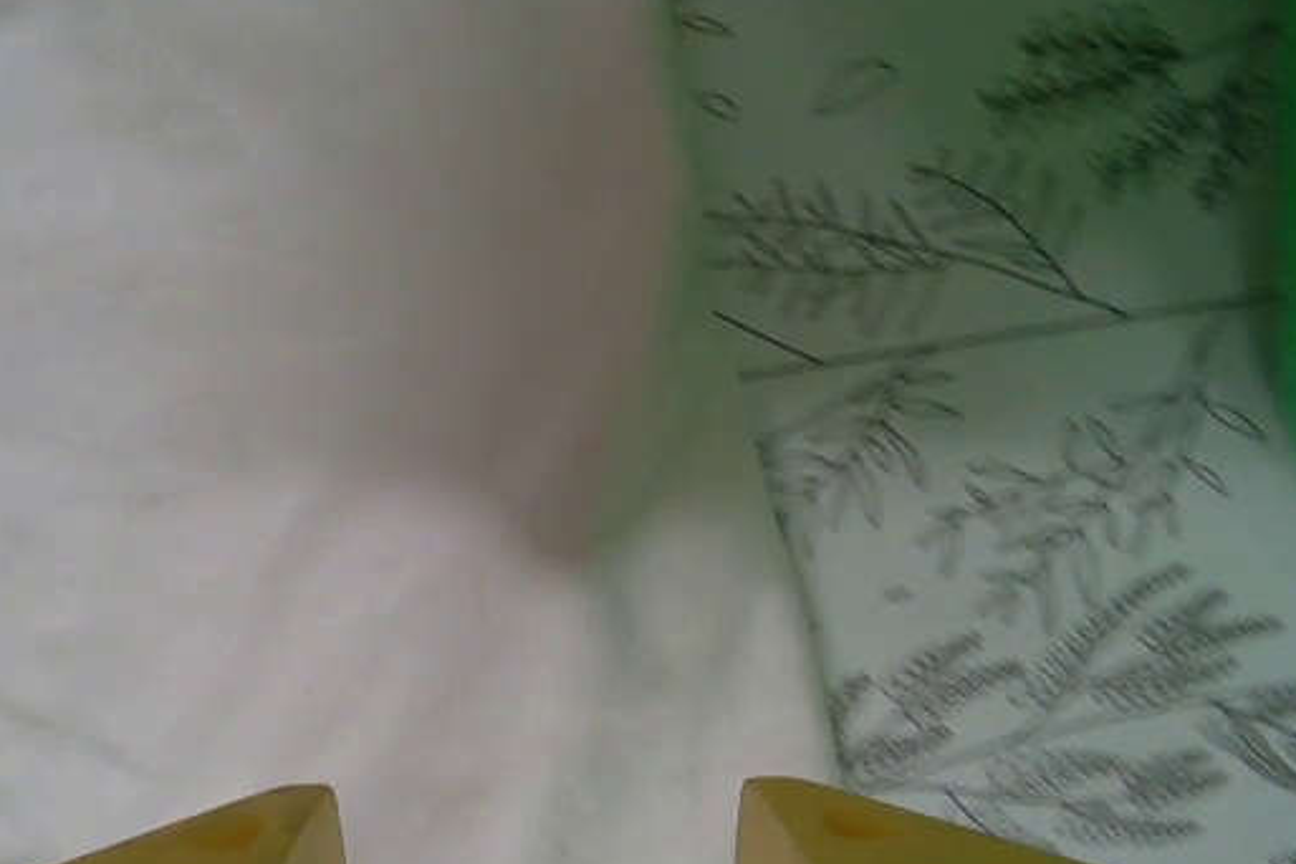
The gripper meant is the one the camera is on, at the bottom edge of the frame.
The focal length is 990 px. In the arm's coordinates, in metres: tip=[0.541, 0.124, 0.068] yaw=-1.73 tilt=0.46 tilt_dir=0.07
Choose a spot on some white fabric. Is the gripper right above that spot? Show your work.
White fabric: pixel (208, 324)
Spot straight below the gripper: (573, 704)
Gap right in the picture ≈ -0.052 m
Gap up in the picture ≈ 0.055 m
Picture right, in the arm's axes = (cos(yaw), sin(yaw)) = (cos(-1.73), sin(-1.73)) = (-0.159, -0.987)
Picture up, in the arm's axes = (-sin(yaw), cos(yaw)) = (0.987, -0.159)
Move = gap right × picture right + gap up × picture up = -0.052 × (-0.159, -0.987) + 0.055 × (0.987, -0.159) = (0.063, 0.043) m
Target = tip + move = (0.541, 0.124) + (0.063, 0.043) = (0.604, 0.167) m
Distance to move = √(0.063² + 0.043²) = 0.076 m
Lined up (within 0.02 m)? 0.076 ≥ 0.02, so no
